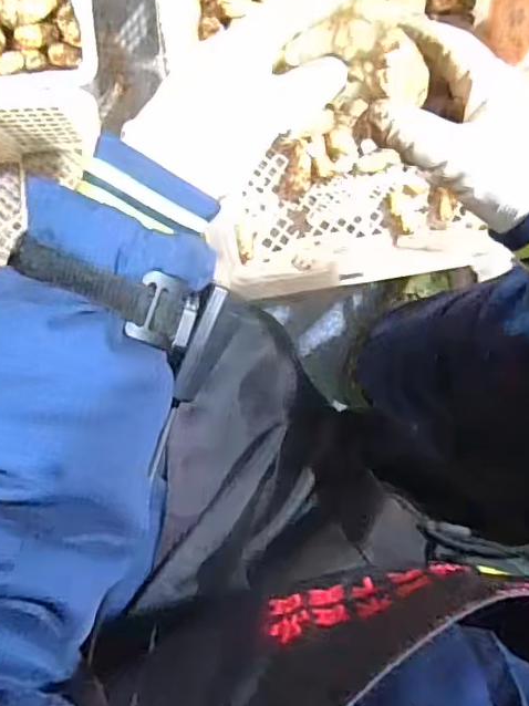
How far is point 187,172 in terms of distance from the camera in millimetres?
665

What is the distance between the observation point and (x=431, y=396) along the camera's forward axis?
59.2 cm

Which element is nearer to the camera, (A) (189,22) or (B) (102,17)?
(A) (189,22)

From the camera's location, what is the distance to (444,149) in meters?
0.322

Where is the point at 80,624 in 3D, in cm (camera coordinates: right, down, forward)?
(-8.3, 12.1, 31.3)

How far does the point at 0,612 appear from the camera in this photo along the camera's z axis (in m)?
0.279

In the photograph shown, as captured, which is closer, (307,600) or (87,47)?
(307,600)

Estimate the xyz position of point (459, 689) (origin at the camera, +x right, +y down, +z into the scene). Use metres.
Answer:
(0.056, 0.094, 0.190)

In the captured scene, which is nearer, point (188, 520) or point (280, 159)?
point (188, 520)

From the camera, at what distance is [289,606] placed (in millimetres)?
245

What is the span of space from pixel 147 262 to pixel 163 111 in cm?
39.9

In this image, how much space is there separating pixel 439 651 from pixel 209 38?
0.594 metres

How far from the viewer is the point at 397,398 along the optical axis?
66.2 cm

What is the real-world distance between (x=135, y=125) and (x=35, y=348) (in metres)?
0.440

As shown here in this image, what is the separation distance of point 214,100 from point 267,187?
4.29 inches

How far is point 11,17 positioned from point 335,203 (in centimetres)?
43.0

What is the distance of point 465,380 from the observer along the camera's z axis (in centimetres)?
51.4

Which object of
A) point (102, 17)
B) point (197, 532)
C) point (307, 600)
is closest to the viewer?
point (307, 600)

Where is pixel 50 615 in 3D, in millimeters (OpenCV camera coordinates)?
(-91, 111, 297)

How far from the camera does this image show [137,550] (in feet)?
1.139

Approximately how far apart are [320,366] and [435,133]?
56.5cm

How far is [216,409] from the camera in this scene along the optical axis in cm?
44.4

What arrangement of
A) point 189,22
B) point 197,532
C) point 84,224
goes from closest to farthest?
point 84,224 < point 197,532 < point 189,22
